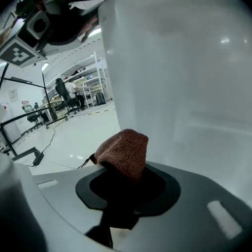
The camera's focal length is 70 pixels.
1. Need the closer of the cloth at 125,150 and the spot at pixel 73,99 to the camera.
the cloth at 125,150
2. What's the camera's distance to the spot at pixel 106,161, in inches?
3.2 in
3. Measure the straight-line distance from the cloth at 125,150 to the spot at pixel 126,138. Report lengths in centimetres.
1.4 cm
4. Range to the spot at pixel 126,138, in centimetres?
8.5 cm
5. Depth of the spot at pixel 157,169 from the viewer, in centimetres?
7.0 cm
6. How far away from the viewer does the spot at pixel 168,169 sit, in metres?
0.067 m
